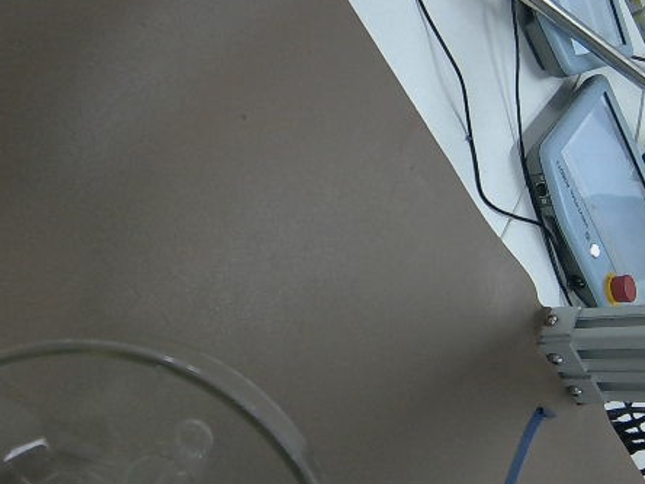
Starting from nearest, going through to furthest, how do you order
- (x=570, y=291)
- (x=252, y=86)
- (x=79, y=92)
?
(x=79, y=92)
(x=252, y=86)
(x=570, y=291)

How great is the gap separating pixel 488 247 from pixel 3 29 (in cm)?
31.6

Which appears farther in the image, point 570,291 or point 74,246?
point 570,291

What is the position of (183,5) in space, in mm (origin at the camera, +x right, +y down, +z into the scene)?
(-63, -108, 302)

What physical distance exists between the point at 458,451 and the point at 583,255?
37.2cm

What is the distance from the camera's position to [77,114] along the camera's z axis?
25.8 centimetres

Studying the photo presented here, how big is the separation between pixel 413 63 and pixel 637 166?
1.267 feet

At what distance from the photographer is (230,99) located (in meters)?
0.313

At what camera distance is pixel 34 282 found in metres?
0.237

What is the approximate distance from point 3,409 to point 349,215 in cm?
19.9

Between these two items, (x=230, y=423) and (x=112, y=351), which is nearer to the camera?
(x=112, y=351)

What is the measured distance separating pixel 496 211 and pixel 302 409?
1.315ft

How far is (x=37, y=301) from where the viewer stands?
0.776 feet

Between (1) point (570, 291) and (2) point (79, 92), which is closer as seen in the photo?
(2) point (79, 92)

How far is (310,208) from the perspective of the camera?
13.39 inches

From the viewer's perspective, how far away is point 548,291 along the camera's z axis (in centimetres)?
70.5

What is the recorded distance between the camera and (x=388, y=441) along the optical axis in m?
0.355

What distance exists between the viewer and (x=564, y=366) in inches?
18.30

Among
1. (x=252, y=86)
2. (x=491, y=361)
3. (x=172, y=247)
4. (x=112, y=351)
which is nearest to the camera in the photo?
(x=112, y=351)

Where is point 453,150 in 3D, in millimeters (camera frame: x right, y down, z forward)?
(121, -85, 626)

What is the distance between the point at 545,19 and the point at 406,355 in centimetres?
50.1

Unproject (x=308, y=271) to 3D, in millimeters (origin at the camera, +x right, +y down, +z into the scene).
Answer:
(-7, 14, 333)

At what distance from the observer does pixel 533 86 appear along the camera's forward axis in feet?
2.469
